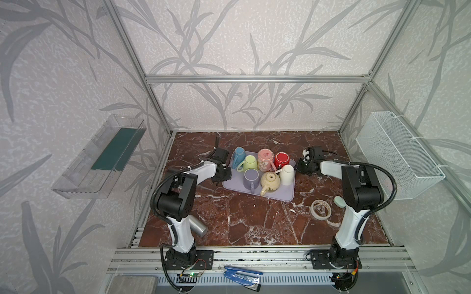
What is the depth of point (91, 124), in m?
0.672
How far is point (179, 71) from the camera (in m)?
0.956
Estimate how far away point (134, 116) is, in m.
0.918
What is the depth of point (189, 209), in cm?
52.5
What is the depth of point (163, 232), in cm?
82.9
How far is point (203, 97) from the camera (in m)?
1.078
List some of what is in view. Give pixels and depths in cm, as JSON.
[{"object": "clear tape roll", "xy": [320, 210], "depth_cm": 89.4}]
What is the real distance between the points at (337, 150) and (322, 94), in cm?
36.1
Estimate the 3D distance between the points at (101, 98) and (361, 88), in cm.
126.6
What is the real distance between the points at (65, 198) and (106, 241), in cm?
27.7
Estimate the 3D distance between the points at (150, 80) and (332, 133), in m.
1.160
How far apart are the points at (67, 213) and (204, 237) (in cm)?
49.0
